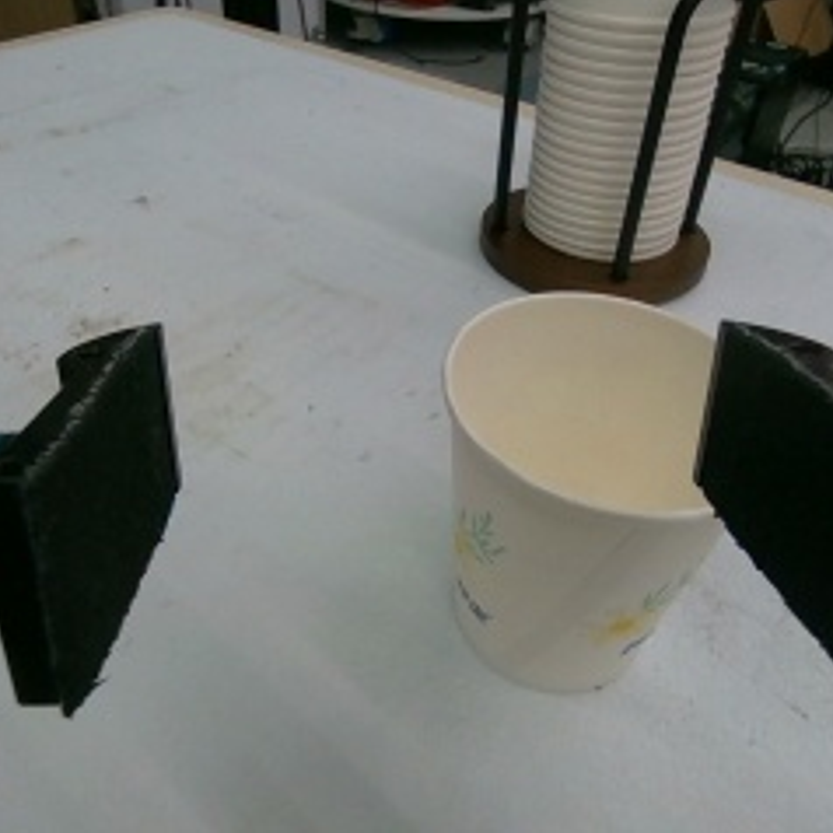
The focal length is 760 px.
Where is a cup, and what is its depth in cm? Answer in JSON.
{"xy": [575, 369], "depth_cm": 19.6}
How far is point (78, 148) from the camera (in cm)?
45.2
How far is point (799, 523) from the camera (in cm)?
8.5
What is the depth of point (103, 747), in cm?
18.2
